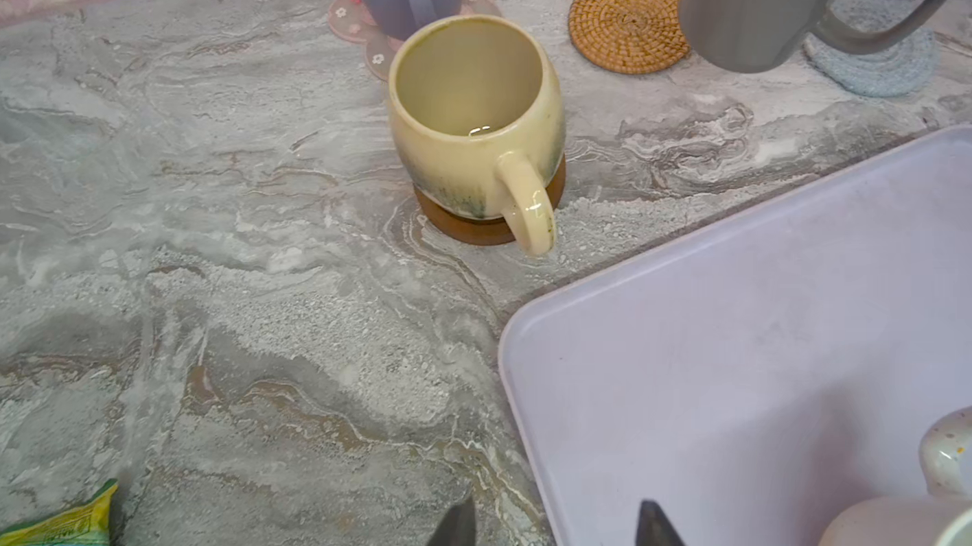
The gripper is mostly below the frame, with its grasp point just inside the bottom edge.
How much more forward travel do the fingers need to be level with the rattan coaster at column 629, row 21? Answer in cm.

That'd be 36.7cm.

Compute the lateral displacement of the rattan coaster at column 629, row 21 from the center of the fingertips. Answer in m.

0.062m right, roughly.

